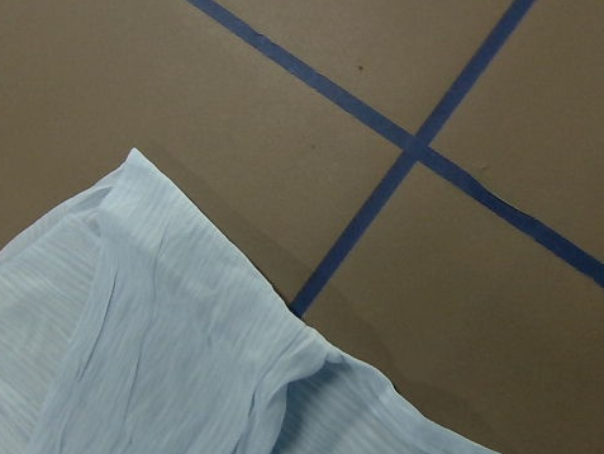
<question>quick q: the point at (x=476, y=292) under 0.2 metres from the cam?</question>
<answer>No.</answer>
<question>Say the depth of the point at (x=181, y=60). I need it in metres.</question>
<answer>It's roughly 0.395 metres from the lens.</answer>
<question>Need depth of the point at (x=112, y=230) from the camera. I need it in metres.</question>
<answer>0.379 metres.</answer>
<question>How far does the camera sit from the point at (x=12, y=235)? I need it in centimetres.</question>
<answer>Looks like 42.1 centimetres.</answer>
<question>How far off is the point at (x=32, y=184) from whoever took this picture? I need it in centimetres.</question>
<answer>42.1 centimetres or so.</answer>
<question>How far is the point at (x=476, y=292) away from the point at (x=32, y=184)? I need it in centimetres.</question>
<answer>Close to 31.3 centimetres.</answer>
